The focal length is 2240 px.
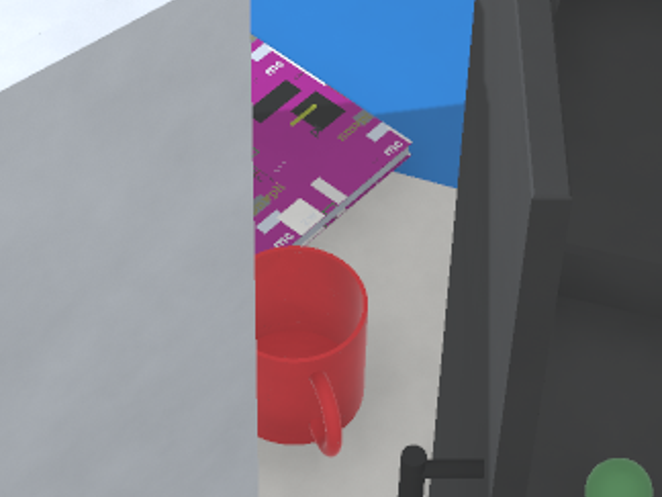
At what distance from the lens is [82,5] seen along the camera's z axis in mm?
864

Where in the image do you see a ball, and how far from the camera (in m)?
(618, 491), 1.314 m

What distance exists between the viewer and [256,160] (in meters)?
1.511

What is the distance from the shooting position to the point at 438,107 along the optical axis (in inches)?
61.62

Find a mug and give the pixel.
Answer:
(307, 324)

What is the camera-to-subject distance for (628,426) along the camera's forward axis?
1388 millimetres

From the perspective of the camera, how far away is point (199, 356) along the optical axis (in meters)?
1.050

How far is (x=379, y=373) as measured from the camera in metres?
1.419
